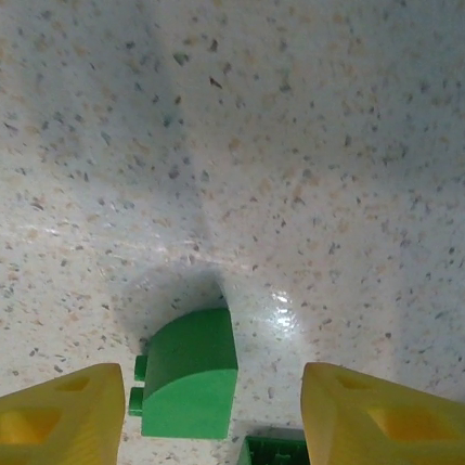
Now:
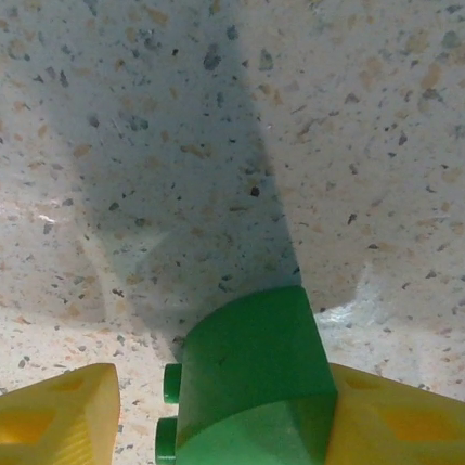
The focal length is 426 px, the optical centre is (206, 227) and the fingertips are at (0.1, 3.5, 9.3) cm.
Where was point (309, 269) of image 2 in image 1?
[229, 296]
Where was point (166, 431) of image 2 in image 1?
[136, 396]
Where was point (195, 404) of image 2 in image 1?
[155, 380]
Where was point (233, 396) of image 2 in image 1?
[179, 373]
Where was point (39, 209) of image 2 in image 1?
[60, 251]
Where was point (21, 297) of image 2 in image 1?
[39, 306]
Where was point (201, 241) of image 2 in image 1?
[161, 275]
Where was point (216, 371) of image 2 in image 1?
[168, 360]
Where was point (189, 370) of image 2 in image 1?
[152, 360]
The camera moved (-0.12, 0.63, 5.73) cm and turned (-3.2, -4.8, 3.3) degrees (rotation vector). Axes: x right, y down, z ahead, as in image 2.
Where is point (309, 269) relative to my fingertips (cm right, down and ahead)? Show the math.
Match in image 1: (229, 296)
Lens distortion: small
Corrected for the turn = (229, 296) rotated by (3.2, 4.8, -3.3) degrees = (268, 270)
Parallax in x = 268 − 309 = -41 px
Pixels from centre = 268 − 206 = 62 px
Depth = (focal length × move right − pixels from centre × move ahead) ÷ parallax = (426 × (-0.12) − 62 × 5.73) ÷ (-41) = (-51.12 − 355.26) ÷ (-41) = -406.38 ÷ (-41) = 9.9 cm
Right of the camera = (x − centre x) × depth ÷ focal length = (309 − 206) × 9.9 ÷ 426 = 2.4 cm
Down from the camera = (y − centre y) × depth ÷ focal length = (269 − 227) × 9.9 ÷ 426 = 1.0 cm
From the fingertips = (right, down, depth) − fingertips = (2.4, 1.0, 9.9) − (0.1, 3.5, 9.3) = (2.3, -2.5, 0.6) cm
Would the fingertips close on that exact spot? no
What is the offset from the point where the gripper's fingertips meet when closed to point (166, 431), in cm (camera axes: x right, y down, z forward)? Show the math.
Match in image 1: (136, 396)
Lens distortion: small
Corrected for the turn = (136, 396) rotated by (3.2, 4.8, -3.3) degrees = (182, 370)
Parallax in y = 370 − 431 = -61 px
Pixels from centre = 370 − 227 = 143 px
Depth = (focal length × move down − pixels from centre × move ahead) ÷ parallax = (426 × 0.63 − 143 × 5.73) ÷ (-61) = (268.38 − 819.39) ÷ (-61) = -551.01 ÷ (-61) = 9.0 cm
Right of the camera = (x − centre x) × depth ÷ focal length = (166 − 206) × 9.0 ÷ 426 = -0.8 cm
Down from the camera = (y − centre y) × depth ÷ focal length = (431 − 227) × 9.0 ÷ 426 = 4.3 cm
From the fingertips = (right, down, depth) − fingertips = (-0.8, 4.3, 9.0) − (0.1, 3.5, 9.3) = (-0.9, 0.8, -0.3) cm
Would the fingertips close on that exact spot? yes
